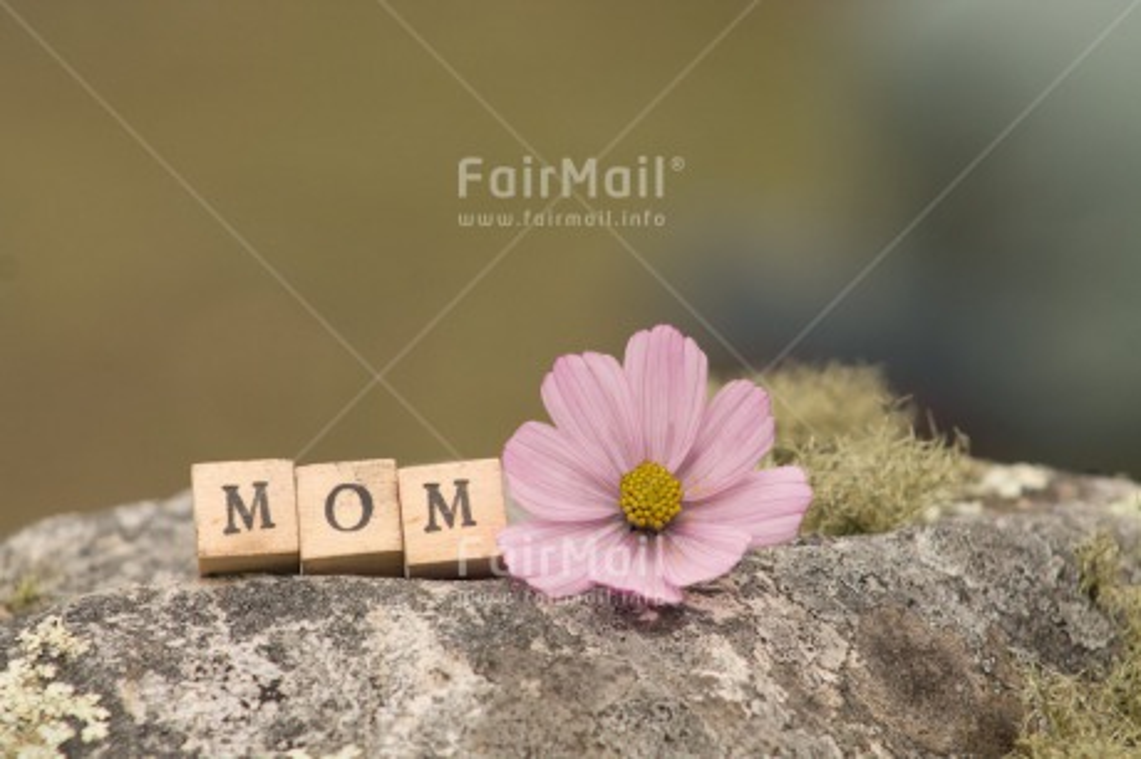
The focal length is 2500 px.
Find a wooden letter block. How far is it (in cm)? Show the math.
Pixel: (246, 517)
Edge pixels: (231, 462), (261, 571)
Size in pixels = √((261 − 231)² + (571 − 462)²) = 113 px
True size ≈ 2.2 cm
Depth = focal length × true size ÷ size in pixels = 2500 × 2.2 ÷ 113 = 48.7 cm
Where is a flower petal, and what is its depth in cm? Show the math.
Pixel: (668, 393)
Edge pixels: (661, 326), (673, 470)
Size in pixels = √((673 − 661)² + (470 − 326)²) = 144 px
True size ≈ 2.8 cm
Depth = focal length × true size ÷ size in pixels = 2500 × 2.8 ÷ 144 = 48.6 cm
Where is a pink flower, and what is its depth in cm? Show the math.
Pixel: (646, 474)
Edge pixels: (502, 532), (770, 445)
Size in pixels = √((770 − 502)² + (532 − 445)²) = 282 px
True size ≈ 5.4 cm
Depth = focal length × true size ÷ size in pixels = 2500 × 5.4 ÷ 282 = 47.9 cm
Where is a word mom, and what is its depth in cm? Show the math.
Pixel: (348, 517)
Edge pixels: (194, 517), (504, 519)
Size in pixels = √((504 − 194)² + (519 − 517)²) = 310 px
True size ≈ 6.1 cm
Depth = focal length × true size ÷ size in pixels = 2500 × 6.1 ÷ 310 = 49.2 cm
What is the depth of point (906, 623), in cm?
48.1
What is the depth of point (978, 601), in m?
0.495
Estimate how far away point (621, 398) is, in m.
0.482
